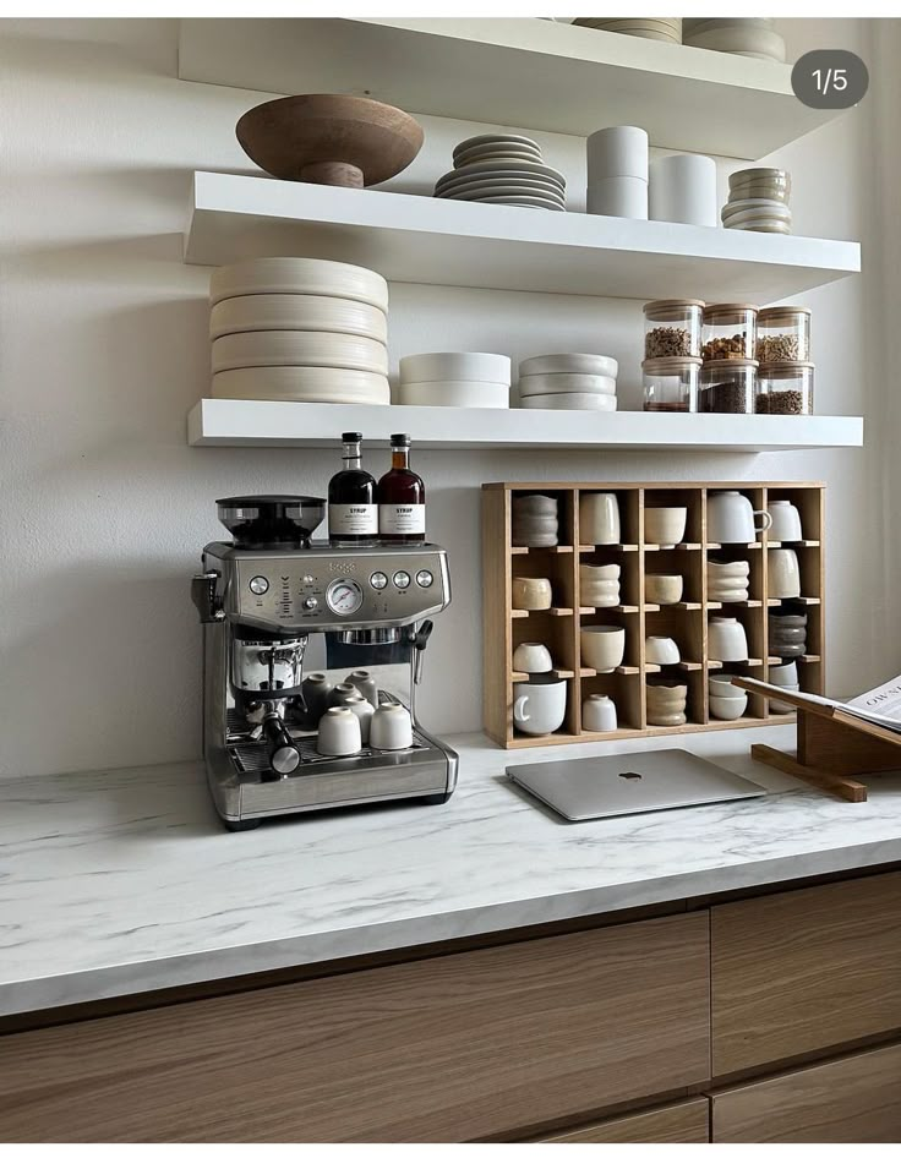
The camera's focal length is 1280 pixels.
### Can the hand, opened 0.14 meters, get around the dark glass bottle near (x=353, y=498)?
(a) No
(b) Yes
(b)

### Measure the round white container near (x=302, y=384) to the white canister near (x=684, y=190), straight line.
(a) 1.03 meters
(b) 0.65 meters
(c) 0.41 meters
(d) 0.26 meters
(b)

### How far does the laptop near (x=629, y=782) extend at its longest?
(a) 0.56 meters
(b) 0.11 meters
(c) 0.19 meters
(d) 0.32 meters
(d)

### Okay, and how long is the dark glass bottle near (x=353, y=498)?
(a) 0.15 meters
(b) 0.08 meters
(a)

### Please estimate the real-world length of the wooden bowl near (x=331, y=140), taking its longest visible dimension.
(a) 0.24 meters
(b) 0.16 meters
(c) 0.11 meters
(a)

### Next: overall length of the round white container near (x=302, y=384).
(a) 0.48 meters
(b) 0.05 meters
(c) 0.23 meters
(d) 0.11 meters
(c)

